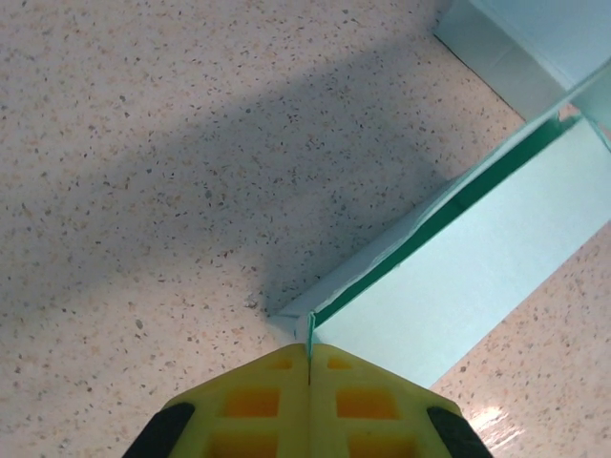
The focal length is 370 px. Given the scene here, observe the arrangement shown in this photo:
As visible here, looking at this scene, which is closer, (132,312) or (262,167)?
(132,312)

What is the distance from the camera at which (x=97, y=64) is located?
0.238 metres

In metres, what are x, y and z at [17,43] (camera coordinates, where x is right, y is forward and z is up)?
(-0.183, 0.234, 0.117)

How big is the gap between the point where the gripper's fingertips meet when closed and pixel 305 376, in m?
0.021

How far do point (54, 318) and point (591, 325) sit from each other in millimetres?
336

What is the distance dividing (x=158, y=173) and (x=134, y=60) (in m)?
0.080

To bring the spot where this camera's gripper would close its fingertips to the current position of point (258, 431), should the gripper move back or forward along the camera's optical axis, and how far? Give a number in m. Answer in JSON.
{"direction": "back", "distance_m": 0.035}

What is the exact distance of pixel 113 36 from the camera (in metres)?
0.244

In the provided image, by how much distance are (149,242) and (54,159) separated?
0.253 ft

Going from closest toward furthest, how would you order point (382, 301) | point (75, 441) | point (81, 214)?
1. point (382, 301)
2. point (75, 441)
3. point (81, 214)

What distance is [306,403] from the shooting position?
6.4 cm

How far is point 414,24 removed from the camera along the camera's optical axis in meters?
0.280

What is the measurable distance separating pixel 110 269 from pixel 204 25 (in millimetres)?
175

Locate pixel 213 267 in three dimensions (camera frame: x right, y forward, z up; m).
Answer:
(-0.055, 0.222, -0.023)

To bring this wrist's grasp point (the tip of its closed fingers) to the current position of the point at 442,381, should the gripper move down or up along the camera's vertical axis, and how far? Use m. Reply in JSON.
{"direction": "down", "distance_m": 0.060}

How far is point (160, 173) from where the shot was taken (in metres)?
0.229

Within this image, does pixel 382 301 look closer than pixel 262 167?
Yes

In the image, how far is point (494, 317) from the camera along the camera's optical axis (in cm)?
12.8

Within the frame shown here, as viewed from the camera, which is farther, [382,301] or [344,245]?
[344,245]

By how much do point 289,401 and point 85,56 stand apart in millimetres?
264

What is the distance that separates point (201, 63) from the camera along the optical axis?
0.816 ft

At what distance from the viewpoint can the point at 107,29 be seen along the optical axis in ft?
0.802

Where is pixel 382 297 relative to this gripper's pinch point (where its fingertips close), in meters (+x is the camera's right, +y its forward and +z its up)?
(0.024, 0.029, 0.012)

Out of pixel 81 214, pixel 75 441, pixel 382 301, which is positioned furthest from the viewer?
pixel 81 214

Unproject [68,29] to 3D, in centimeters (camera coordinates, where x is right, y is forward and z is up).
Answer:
(-15.5, 24.0, 13.0)

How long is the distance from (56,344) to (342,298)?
172mm

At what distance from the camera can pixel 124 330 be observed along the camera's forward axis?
0.208m
